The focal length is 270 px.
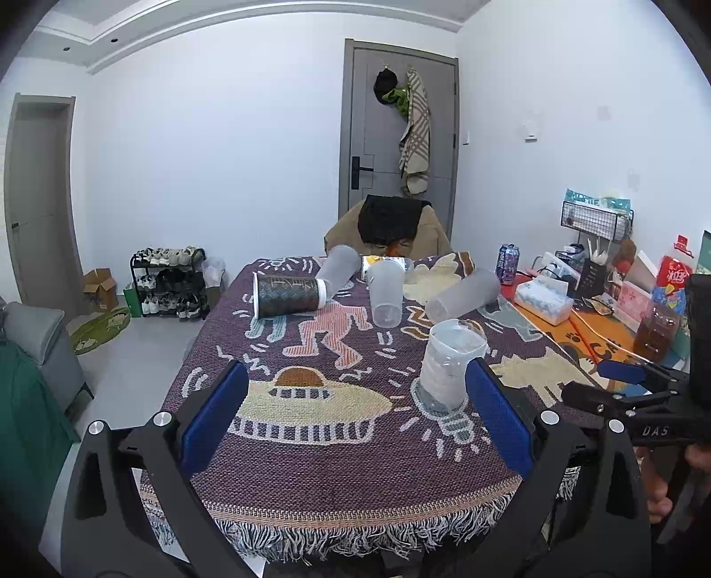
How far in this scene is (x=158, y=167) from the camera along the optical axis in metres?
1.553

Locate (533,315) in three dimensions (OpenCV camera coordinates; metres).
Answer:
(0.433, 0.073, 0.563)

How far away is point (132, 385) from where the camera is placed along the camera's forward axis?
1.109 meters

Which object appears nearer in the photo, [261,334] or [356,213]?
[261,334]

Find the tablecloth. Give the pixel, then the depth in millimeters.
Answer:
[310,444], 263 millimeters

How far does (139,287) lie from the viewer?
1689 millimetres

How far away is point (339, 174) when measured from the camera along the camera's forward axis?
5.982 feet

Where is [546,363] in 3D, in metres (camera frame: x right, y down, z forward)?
(0.339, 0.138, 0.383)

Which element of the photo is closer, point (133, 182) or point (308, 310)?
point (308, 310)

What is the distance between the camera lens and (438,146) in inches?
71.40

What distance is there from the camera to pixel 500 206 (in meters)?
1.427

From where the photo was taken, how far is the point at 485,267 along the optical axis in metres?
1.638

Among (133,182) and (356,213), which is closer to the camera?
(356,213)

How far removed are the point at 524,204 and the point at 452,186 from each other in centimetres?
83.2

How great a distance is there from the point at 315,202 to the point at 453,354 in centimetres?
179.1

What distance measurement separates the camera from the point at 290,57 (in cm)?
141.1

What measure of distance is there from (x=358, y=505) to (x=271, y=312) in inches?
14.69

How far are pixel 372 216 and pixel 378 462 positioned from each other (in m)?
1.127
